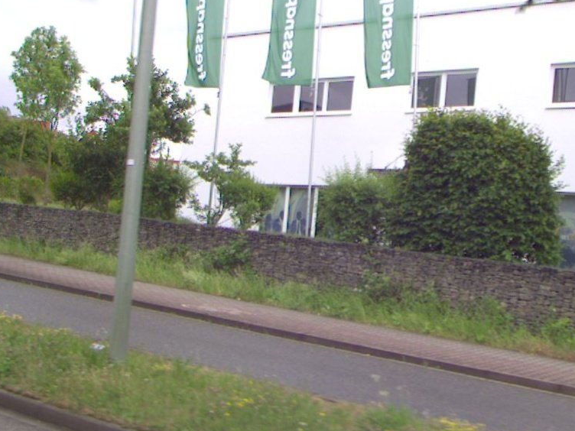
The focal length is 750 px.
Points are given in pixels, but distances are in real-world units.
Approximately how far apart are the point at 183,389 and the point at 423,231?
10.2m

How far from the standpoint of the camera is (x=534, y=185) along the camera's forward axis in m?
15.2

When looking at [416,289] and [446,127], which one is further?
[446,127]

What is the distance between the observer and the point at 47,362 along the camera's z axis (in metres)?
7.60

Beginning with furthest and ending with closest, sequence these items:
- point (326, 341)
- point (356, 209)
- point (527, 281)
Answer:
point (356, 209), point (527, 281), point (326, 341)

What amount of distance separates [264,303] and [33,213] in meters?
10.6

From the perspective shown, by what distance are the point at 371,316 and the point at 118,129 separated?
31.2 feet

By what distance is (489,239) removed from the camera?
15.4 meters

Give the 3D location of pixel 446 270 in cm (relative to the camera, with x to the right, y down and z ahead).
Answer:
(321, 107, 1491)

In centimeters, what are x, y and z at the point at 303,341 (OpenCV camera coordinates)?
(25, 187, 1156)

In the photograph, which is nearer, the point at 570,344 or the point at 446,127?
the point at 570,344

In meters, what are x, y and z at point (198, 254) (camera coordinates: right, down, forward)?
(-2.10, 0.92, 18.31)

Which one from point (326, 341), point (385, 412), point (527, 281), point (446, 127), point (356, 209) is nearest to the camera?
point (385, 412)

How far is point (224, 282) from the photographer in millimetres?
17614

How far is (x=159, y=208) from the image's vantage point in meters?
21.6

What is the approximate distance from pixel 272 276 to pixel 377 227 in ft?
9.32

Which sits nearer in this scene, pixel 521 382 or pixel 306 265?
pixel 521 382

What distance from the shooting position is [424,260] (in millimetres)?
15242

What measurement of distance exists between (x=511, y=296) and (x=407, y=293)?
220 cm

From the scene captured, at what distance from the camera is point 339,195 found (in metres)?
17.7

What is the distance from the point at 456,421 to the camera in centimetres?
608

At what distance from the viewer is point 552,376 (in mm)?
9979

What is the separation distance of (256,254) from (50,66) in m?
14.5
